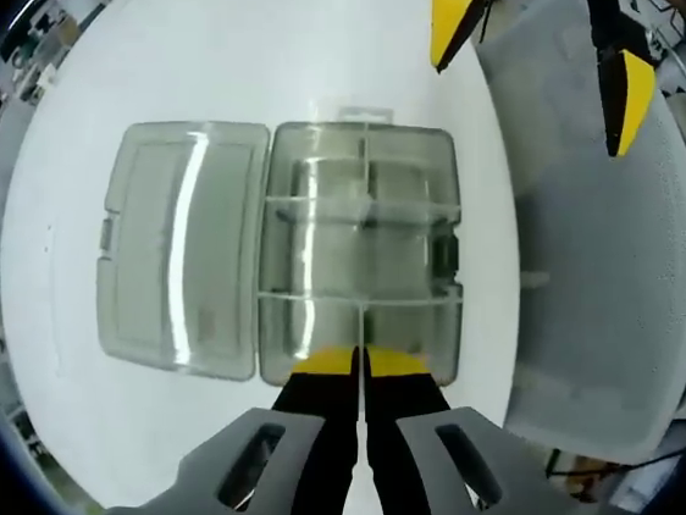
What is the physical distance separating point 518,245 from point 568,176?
0.088m

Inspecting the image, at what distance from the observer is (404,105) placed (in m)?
0.200

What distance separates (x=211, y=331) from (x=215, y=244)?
55 mm

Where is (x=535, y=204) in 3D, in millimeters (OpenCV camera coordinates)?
(186, -48, 198)

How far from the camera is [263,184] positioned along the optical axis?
0.148m

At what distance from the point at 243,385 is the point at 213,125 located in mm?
196

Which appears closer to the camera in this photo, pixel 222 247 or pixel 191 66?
pixel 222 247

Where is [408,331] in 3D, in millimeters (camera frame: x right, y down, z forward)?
(48, 55, 183)

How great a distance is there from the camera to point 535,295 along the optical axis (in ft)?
0.629

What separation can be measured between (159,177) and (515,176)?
30.9 cm

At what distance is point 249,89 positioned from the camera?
0.202m

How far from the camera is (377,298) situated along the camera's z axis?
0.185 metres

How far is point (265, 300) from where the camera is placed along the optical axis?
143 millimetres

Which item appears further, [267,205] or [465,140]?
[465,140]

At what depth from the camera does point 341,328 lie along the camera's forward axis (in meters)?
0.184

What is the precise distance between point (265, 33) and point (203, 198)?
231 millimetres

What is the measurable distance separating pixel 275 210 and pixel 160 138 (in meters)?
0.105

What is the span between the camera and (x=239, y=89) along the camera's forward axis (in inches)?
7.96

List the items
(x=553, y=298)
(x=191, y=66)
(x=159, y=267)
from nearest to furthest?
(x=159, y=267)
(x=553, y=298)
(x=191, y=66)

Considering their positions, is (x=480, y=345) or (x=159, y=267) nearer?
(x=159, y=267)

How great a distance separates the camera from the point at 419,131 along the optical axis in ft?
0.485

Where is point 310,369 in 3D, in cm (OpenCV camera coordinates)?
(-1.2, 4.1, 8.8)

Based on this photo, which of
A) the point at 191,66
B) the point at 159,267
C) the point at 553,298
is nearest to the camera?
the point at 159,267
